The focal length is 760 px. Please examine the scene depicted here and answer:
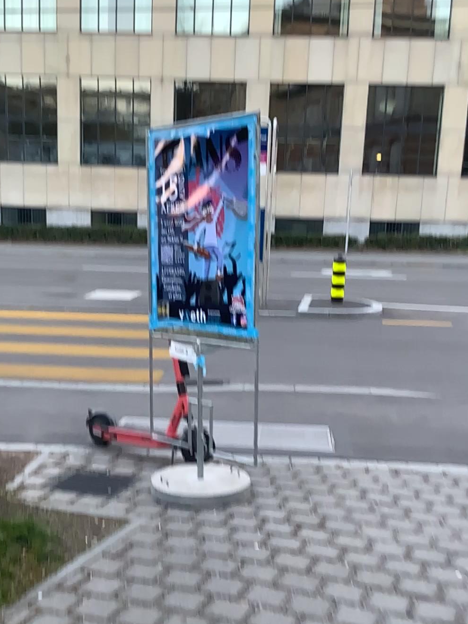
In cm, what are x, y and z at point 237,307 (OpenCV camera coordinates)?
(2, -3, 436)

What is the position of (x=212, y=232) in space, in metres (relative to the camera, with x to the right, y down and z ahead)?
(-0.13, -0.46, 4.45)

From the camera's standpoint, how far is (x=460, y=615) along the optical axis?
3.11 m

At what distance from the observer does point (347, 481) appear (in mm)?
4932

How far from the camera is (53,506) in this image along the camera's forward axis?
414 centimetres

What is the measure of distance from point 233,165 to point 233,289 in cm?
70

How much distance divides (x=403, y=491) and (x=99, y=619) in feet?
7.94

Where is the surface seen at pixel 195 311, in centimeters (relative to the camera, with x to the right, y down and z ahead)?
(-24, -1, 465)

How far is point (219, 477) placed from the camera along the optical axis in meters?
4.67

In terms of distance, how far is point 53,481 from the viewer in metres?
4.49

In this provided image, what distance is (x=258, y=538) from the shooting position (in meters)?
3.85

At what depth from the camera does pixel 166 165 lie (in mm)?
4687

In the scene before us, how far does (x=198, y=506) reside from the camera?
4.28 m

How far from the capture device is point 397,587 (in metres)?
3.35
